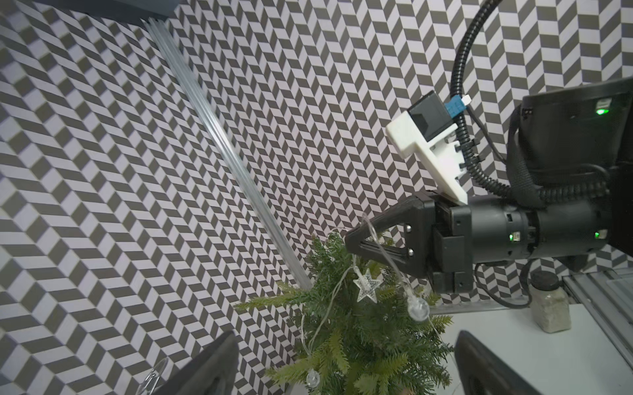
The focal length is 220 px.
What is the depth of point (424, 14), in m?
0.407
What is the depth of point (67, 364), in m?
0.324
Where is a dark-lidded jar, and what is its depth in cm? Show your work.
Pixel: (550, 308)
Edge pixels: (546, 271), (552, 333)
Apparent size = sqrt((552 - 546)**2 + (333 - 271)**2) = 62 px
Real size ~ 11.5 cm
Distance from the camera = focal length * real size / apparent size = 220 * 11.5 / 62 = 40.8 cm
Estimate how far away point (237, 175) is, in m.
0.675
